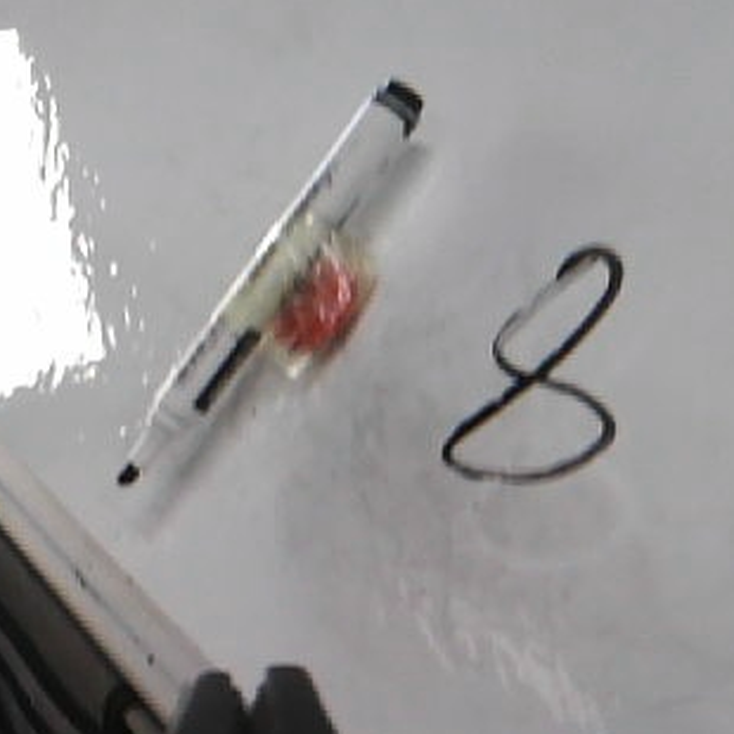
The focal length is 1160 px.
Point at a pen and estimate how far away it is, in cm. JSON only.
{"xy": [382, 126], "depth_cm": 34.4}
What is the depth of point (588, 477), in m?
0.26
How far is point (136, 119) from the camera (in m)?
0.47
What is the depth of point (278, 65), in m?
0.42
